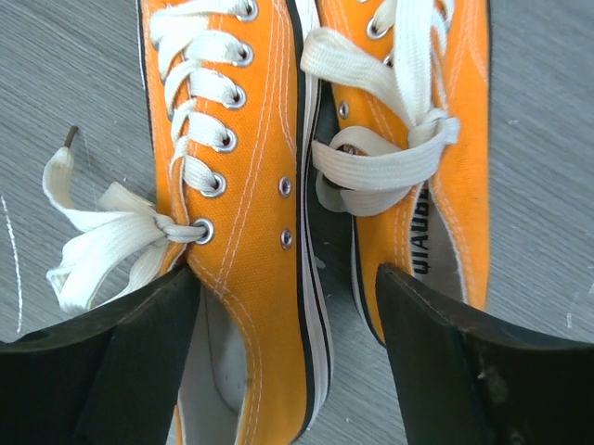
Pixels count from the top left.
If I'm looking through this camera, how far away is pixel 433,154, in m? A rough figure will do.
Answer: ~0.12 m
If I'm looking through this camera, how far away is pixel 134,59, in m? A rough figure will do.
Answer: ~0.20 m
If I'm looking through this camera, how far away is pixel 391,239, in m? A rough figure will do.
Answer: ~0.14 m
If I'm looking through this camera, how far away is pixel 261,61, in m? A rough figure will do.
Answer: ~0.14 m
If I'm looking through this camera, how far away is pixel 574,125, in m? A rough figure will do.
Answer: ~0.19 m
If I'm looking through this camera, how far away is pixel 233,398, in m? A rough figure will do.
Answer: ~0.14 m
